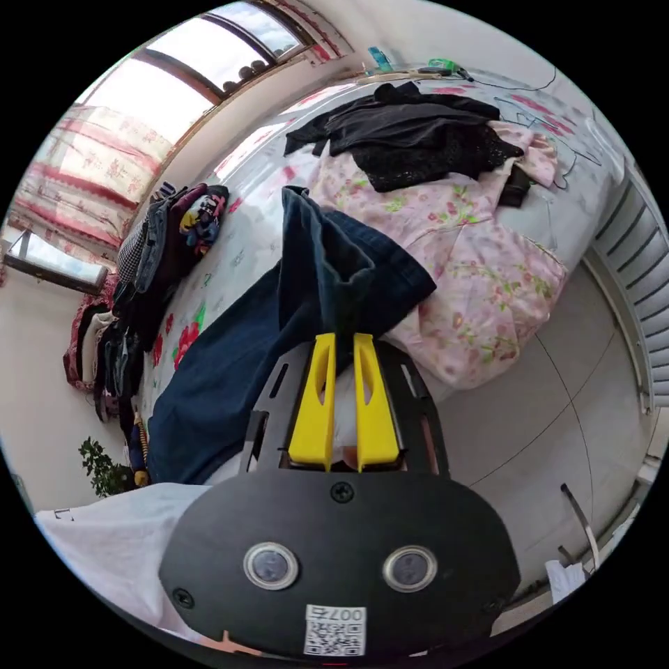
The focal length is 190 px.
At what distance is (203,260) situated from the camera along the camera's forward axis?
20.27 inches

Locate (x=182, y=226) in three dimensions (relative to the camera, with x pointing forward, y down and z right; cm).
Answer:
(41.6, -33.4, -44.8)

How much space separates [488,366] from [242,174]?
1023mm

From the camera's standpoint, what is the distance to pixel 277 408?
75 millimetres

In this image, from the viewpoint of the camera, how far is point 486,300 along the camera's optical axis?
169 millimetres

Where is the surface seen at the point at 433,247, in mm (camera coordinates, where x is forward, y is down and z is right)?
(200, -110, 119)

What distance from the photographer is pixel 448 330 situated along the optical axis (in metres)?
0.185

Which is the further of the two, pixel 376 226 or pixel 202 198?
pixel 202 198

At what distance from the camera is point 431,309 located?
19.3 centimetres

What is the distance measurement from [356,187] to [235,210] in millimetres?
454

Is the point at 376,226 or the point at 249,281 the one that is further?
the point at 249,281

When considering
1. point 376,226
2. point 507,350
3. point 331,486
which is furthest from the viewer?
point 376,226

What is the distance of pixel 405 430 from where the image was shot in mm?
64

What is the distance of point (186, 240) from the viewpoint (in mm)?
458

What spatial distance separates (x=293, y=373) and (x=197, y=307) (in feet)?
1.711

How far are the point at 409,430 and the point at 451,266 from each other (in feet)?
0.664

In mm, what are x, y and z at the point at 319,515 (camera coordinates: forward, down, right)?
(39, 46, -4)

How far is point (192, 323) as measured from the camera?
0.452m

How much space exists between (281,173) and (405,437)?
658 millimetres

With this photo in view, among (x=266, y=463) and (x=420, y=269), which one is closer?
(x=266, y=463)

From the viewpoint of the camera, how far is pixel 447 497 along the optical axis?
0.039 metres

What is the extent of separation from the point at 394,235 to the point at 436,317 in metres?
0.125

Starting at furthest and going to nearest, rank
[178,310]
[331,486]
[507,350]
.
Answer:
[178,310] > [507,350] > [331,486]
